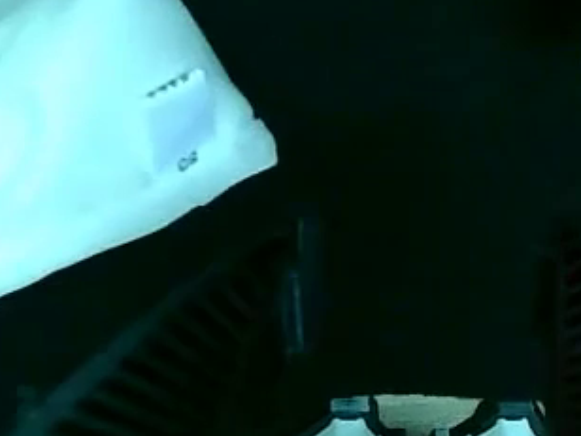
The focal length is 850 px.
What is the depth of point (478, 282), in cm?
22.2
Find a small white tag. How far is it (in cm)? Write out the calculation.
Location: (176, 104)
Endpoints: (145, 124), (213, 117)
Apparent size = sqrt((213 - 145)^2 + (124 - 117)^2) = 68 px
Physical size: about 1.1 cm
Depth = focal length * physical size / apparent size = 850 * 1.1 / 68 = 13.8 cm
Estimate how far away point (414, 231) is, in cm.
20.8
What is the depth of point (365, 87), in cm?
17.7
